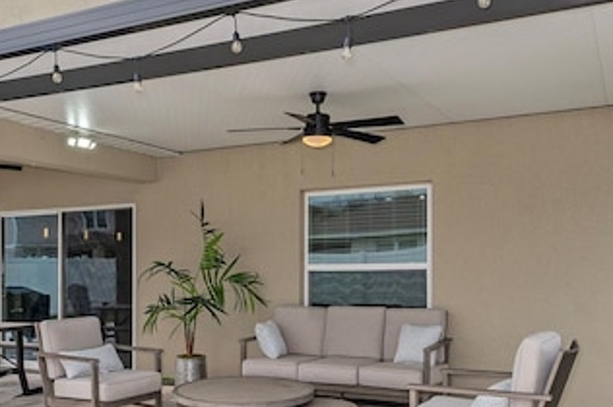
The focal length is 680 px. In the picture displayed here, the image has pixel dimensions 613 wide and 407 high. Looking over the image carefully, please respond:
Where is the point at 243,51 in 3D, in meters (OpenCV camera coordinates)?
(-0.40, -0.95, 4.36)

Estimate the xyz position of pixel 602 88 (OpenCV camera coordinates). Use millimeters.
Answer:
(2365, -911, 5886)

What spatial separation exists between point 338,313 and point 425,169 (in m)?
1.76

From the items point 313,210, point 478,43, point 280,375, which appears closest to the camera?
point 478,43

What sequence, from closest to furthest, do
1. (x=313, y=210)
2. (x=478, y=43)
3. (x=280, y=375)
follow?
(x=478, y=43)
(x=280, y=375)
(x=313, y=210)

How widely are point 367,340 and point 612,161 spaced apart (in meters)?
2.81

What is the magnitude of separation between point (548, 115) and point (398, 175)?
5.02ft

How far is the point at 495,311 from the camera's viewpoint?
271 inches

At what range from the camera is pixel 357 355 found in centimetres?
704

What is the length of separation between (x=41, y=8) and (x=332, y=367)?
14.7 ft

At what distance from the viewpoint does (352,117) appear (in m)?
6.85

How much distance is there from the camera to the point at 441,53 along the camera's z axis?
15.6 ft

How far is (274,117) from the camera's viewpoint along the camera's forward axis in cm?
673

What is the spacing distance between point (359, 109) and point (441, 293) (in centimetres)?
209

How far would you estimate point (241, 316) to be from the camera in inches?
320

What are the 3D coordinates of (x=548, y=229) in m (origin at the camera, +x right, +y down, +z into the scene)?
(2.26, 0.27, 6.73)

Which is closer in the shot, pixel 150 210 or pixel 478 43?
pixel 478 43

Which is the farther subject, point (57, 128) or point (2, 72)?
point (57, 128)

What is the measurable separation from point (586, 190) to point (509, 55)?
230cm

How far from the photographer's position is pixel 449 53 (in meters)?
4.76

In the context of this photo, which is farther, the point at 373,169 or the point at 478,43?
the point at 373,169

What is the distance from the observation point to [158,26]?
3930 mm

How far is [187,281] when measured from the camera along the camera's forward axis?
8.15 meters
